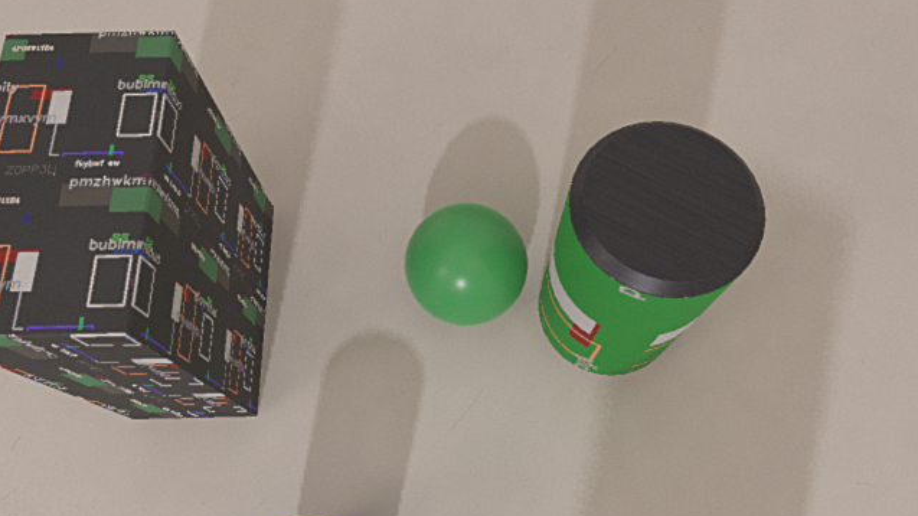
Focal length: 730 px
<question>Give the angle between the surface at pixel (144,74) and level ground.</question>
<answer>0°</answer>
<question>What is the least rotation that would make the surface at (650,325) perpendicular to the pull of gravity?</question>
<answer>90°</answer>
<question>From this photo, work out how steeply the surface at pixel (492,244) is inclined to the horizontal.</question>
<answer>24°</answer>
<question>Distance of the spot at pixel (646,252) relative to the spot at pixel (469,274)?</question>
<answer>9 cm</answer>
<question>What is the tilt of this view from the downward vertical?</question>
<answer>22°</answer>
